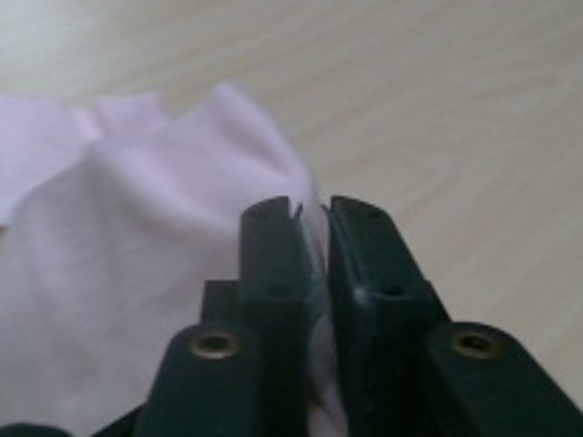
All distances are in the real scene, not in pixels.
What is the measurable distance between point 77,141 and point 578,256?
0.804 feet

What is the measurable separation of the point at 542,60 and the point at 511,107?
5.6 centimetres

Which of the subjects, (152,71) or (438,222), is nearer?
(438,222)

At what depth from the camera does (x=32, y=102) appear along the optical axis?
293 mm

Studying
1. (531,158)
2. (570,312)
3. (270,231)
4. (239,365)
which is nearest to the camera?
(239,365)

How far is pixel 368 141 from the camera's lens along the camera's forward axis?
0.318 m

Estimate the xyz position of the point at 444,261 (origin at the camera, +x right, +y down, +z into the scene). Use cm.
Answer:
(6.9, 2.0, 28.1)

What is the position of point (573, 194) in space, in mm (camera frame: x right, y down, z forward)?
(144, -12, 321)

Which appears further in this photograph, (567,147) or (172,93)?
(567,147)

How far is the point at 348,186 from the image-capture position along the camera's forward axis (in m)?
0.299

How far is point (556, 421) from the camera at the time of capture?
0.060 metres

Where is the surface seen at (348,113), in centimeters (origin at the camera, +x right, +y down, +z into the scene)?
(3.0, -5.6, 32.8)

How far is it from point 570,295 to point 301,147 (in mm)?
142

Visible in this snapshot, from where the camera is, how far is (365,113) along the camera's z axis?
12.99 inches

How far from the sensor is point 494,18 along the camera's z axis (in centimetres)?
40.5

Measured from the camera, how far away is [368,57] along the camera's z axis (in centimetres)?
35.8

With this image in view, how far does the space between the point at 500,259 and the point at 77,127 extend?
21.1 cm

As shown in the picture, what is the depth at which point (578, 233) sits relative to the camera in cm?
30.6

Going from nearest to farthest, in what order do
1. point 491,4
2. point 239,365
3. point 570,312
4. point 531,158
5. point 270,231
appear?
point 239,365
point 270,231
point 570,312
point 531,158
point 491,4

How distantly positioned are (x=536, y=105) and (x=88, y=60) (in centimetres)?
25.3

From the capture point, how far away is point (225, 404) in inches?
2.42

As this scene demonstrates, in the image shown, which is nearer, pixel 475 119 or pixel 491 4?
pixel 475 119

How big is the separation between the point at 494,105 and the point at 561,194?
66 mm
